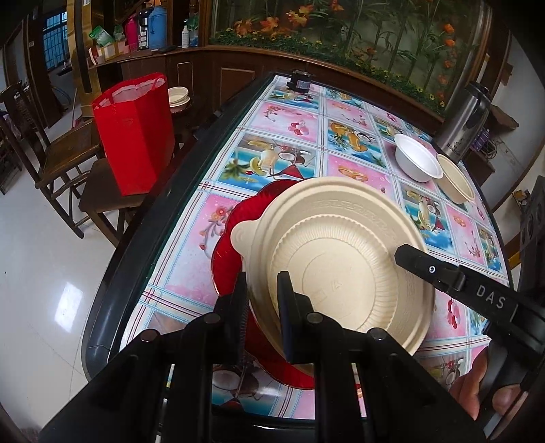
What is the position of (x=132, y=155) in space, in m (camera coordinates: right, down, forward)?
(-0.334, -0.175, 0.447)

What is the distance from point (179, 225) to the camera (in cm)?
21.9

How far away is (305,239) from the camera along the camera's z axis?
0.534ft

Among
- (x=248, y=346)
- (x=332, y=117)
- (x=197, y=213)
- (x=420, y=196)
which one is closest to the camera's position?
(x=248, y=346)

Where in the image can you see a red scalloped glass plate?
(232, 218)

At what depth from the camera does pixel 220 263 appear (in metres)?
0.15

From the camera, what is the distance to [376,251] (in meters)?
0.16

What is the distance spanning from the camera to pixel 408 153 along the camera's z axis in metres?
0.36

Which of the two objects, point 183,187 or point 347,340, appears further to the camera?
point 183,187

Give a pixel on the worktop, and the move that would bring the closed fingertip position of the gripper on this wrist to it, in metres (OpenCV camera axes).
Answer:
(293,116), offset (0.065, -0.256, 0.262)

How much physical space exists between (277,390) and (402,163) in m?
0.41

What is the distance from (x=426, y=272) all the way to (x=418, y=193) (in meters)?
0.29

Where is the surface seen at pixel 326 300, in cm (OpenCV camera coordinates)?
(5.0, 6.0, 15.0)

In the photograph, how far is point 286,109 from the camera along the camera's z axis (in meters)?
0.41

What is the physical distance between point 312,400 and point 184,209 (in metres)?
0.24

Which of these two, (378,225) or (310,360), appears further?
(378,225)

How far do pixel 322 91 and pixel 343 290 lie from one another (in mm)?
597

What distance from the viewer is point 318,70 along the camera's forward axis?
0.98 m

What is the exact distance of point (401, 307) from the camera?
0.13 m
